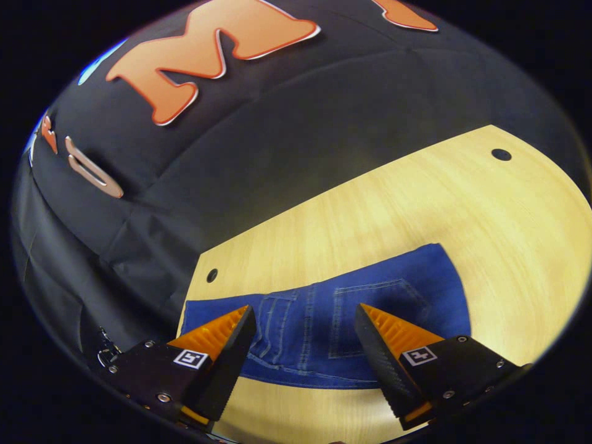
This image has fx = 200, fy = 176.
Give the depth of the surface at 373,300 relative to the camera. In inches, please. Roughly 8.2 in.
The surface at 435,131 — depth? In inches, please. It's about 13.1 in away.
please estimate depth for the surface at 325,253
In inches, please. Estimated at 14.4 in.
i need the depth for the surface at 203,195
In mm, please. Somewhere near 458 mm.
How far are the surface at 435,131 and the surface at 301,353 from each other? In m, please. I get 0.561 m.
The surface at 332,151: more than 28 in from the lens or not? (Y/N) N.
